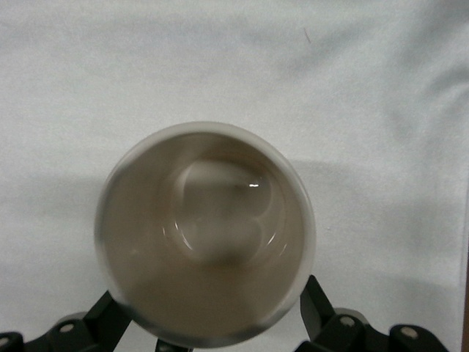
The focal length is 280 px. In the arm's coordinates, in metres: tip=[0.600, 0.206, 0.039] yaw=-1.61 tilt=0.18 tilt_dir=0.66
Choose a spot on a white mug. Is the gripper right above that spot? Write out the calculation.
White mug: pixel (206, 235)
Going straight down, the gripper lands at: (217, 280)
Offset right in the image ≈ -0.012 m
Offset up in the image ≈ 0.022 m
Image right, in the arm's axes = (cos(yaw), sin(yaw)) = (cos(-1.61), sin(-1.61)) = (-0.039, -0.999)
Image up, in the arm's axes = (-sin(yaw), cos(yaw)) = (0.999, -0.039)
Move = offset right × image right + offset up × image up = -0.012 × (-0.039, -0.999) + 0.022 × (0.999, -0.039) = (0.022, 0.011) m
Target = tip + move = (0.600, 0.206) + (0.022, 0.011) = (0.622, 0.217) m
Distance to move = √(0.022² + 0.011²) = 0.025 m
Lined up (within 0.02 m)? 0.025 ≥ 0.02, so no
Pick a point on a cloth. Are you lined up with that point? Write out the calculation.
Cloth: pixel (354, 86)
Going straight down, the gripper lands at: (217, 280)
Offset right in the image ≈ 0.090 m
Offset up in the image ≈ 0.122 m
Image right, in the arm's axes = (cos(yaw), sin(yaw)) = (cos(-1.61), sin(-1.61)) = (-0.039, -0.999)
Image up, in the arm's axes = (-sin(yaw), cos(yaw)) = (0.999, -0.039)
Move = offset right × image right + offset up × image up = 0.090 × (-0.039, -0.999) + 0.122 × (0.999, -0.039) = (0.118, -0.095) m
Target = tip + move = (0.600, 0.206) + (0.118, -0.095) = (0.718, 0.111) m
Distance to move = √(0.118² + (-0.095)²) = 0.151 m
Lined up (within 0.02 m)? 0.151 ≥ 0.02, so no
